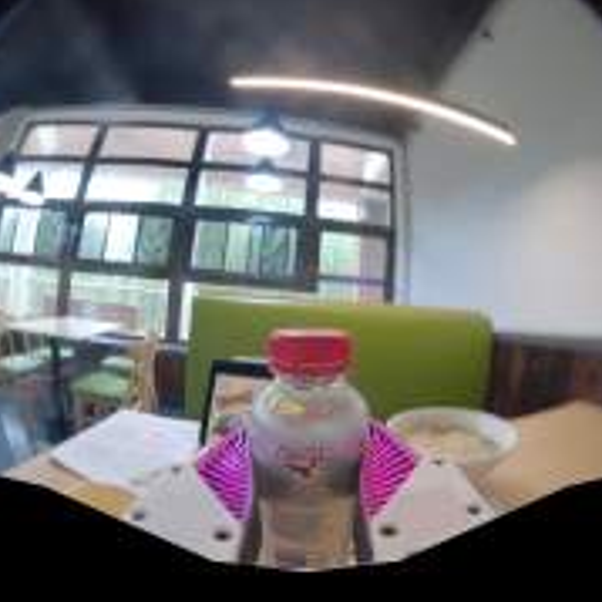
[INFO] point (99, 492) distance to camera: 0.5 feet.
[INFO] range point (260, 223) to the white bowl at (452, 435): 9.1 feet.
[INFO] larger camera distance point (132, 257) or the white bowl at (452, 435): Point (132, 257).
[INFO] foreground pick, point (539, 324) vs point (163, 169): Point (539, 324).
